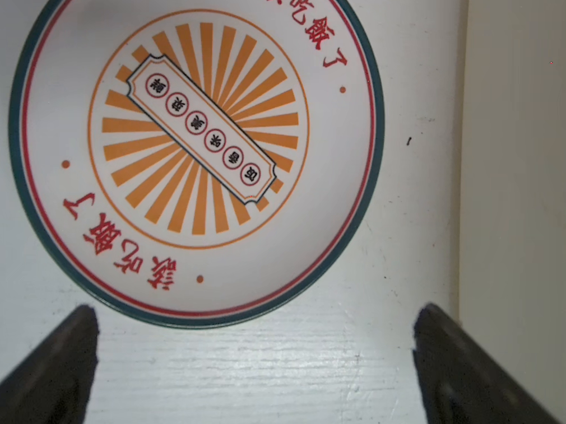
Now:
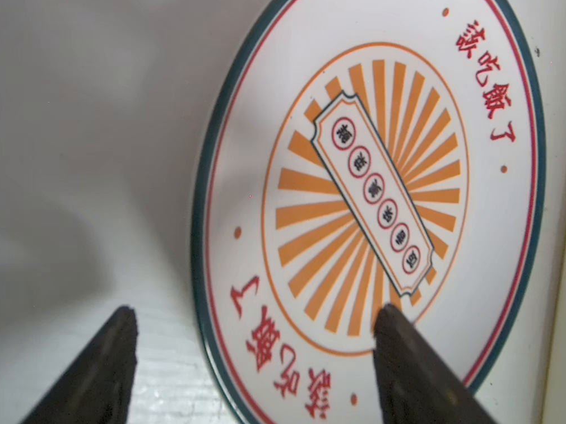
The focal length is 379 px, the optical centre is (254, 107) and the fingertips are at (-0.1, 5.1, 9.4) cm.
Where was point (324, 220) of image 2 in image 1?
[151, 151]
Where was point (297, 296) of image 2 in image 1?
[136, 206]
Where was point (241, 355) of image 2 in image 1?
[78, 244]
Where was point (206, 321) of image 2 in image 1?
[38, 223]
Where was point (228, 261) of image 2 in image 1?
[59, 183]
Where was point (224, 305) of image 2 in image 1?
[57, 211]
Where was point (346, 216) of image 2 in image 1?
[172, 146]
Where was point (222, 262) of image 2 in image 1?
[52, 184]
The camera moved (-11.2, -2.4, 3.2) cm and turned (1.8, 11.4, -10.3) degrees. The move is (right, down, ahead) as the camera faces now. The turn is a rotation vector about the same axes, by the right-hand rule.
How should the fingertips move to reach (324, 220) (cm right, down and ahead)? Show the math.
Same point in image 1: (151, 151)
Lens distortion: small
Corrected for the turn = (151, 151) rotated by (-1.8, -11.4, 10.3) degrees = (56, 139)
Shift in x = 56 - 324 = -268 px
Pixels from centre = 56 - 254 = -198 px
Depth = (focal length * move right - pixels from centre * move ahead) / shift = (379 * (-11.2) - (-198) * 3.2) / (-268) = (-4244.8 - (-633.6)) / (-268) = -3611.2 / (-268) = 13.5 cm
Right of the camera ~ 2.5 cm
Down from the camera ~ 3.8 cm
From the fingertips = (right, down, depth) - fingertips = (2.5, 3.8, 13.5) - (-0.1, 5.1, 9.4) = (2.6, -1.3, 4.1) cm
Between the fingers? no
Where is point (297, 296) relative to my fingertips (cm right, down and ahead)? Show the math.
Same point in image 1: (136, 206)
Lens distortion: small
Corrected for the turn = (136, 206) rotated by (-1.8, -11.4, 10.3) degrees = (26, 196)
Shift in x = 26 - 297 = -271 px
Pixels from centre = 26 - 254 = -228 px
Depth = (focal length * move right - pixels from centre * move ahead) / shift = (379 * (-11.2) - (-228) * 3.2) / (-271) = (-4244.8 - (-729.6)) / (-271) = -3515.2 / (-271) = 13.0 cm
Right of the camera ~ 1.5 cm
Down from the camera ~ 6.1 cm
From the fingertips = (right, down, depth) - fingertips = (1.5, 6.1, 13.0) - (-0.1, 5.1, 9.4) = (1.6, 1.0, 3.6) cm
Between the fingers? no
